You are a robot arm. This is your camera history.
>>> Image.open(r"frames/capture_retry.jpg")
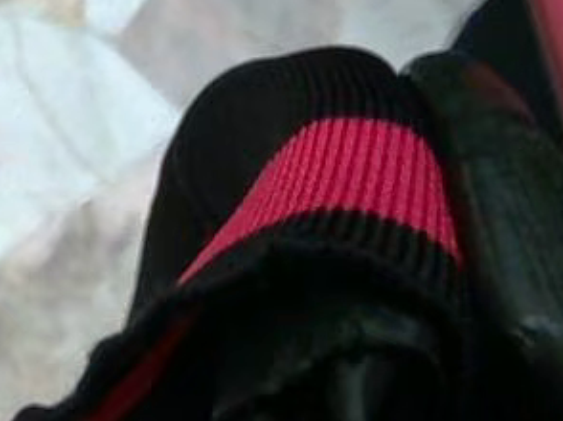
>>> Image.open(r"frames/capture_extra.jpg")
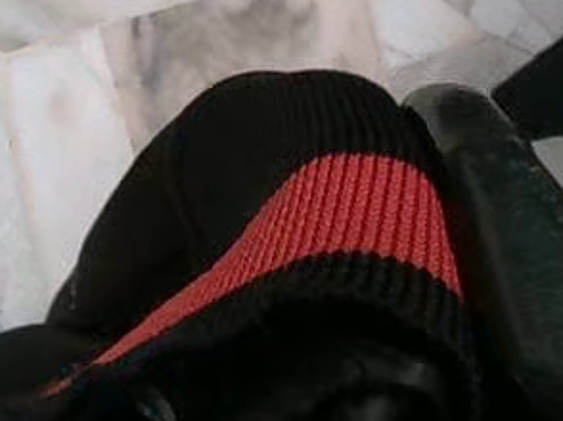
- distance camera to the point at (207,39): 929 millimetres.
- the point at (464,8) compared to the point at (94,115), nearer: The point at (94,115).
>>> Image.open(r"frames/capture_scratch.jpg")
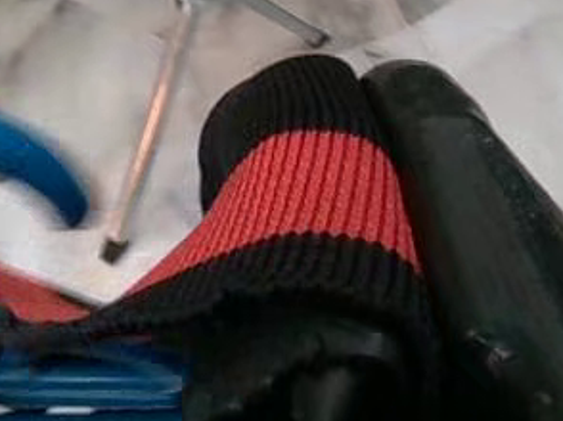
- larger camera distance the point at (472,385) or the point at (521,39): The point at (521,39).
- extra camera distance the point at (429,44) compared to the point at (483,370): 1074 millimetres.
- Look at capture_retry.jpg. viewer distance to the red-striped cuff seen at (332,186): 64 millimetres.
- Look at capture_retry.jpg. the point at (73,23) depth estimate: 940 millimetres.
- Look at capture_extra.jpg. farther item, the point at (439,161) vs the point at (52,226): The point at (52,226).
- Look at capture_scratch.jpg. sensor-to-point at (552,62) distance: 1136 millimetres.
